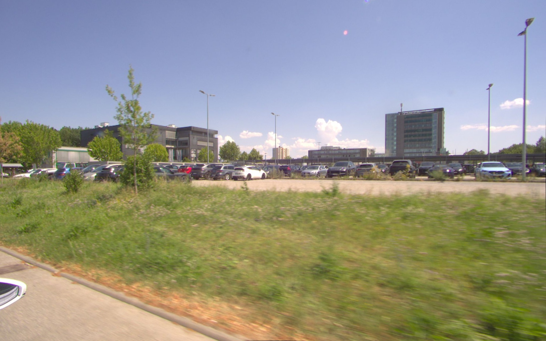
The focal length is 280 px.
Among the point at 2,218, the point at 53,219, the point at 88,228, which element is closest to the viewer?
the point at 88,228

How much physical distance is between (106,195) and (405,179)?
20.7 metres

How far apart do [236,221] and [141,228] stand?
225cm

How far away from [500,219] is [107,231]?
7.89 meters

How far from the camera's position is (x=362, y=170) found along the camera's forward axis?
1015 inches

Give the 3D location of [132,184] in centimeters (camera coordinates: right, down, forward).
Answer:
(-553, 33, 1101)

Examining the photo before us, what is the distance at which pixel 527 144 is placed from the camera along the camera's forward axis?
19.0m

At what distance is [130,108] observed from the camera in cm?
958

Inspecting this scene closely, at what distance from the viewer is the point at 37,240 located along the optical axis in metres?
6.01

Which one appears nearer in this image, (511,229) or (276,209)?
(511,229)

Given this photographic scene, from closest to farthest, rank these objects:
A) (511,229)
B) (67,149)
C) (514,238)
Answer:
(514,238), (511,229), (67,149)

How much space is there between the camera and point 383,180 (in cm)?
2304

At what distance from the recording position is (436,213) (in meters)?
6.68

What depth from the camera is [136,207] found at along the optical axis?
8.78 meters

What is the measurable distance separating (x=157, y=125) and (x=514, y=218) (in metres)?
10.0

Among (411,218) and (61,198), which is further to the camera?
(61,198)

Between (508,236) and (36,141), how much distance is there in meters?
61.8

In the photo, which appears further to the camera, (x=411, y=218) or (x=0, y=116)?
(x=0, y=116)

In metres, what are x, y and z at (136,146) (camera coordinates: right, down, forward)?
(-4.91, -1.00, 10.03)

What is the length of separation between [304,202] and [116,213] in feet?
17.8

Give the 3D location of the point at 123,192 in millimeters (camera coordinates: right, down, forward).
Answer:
(-5373, 568, 10036)

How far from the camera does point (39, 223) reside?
283 inches

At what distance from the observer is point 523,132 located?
19.0 metres
